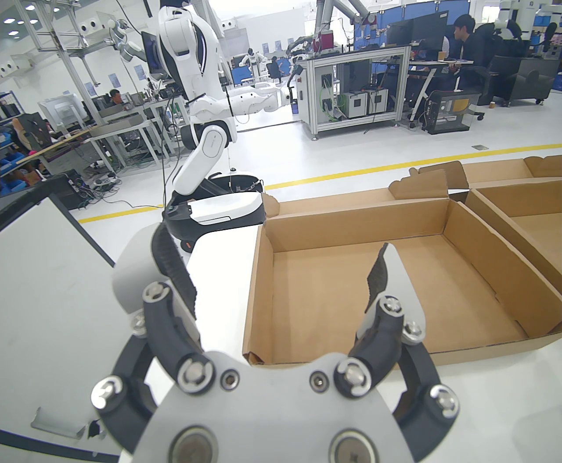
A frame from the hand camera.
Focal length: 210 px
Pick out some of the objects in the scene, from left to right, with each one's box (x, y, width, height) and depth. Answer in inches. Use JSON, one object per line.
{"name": "white humanoid robot", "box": [110, 6, 180, 246], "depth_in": 32.4}
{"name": "black computer monitor", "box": [141, 31, 26, 44], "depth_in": 33.8}
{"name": "white humanoid robot", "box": [239, 48, 28, 31], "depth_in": 160.0}
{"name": "open cardboard box", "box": [243, 190, 319, 175], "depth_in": 10.0}
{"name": "metal frame workbench", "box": [299, 46, 111, 94], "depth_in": 90.3}
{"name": "white control box", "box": [338, 93, 30, 25], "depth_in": 104.4}
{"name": "white control box", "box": [367, 89, 21, 26], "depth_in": 104.4}
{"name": "black computer monitor", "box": [386, 19, 27, 27], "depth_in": 95.9}
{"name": "black computer monitor", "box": [411, 11, 38, 41], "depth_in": 83.7}
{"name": "black office chair", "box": [460, 23, 43, 97], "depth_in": 89.0}

